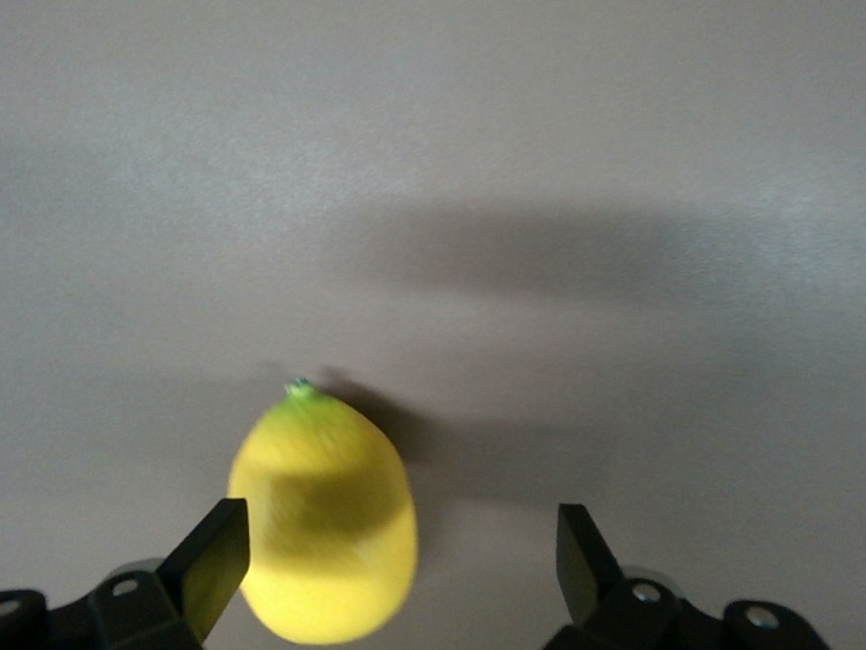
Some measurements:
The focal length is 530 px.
Input: Is the lemon located on the left relative to the gripper in this image?
Output: yes
Input: The lemon relative to the end effector axis, up/down, as seen from the wrist camera, in mm?
Output: up: 17 millimetres
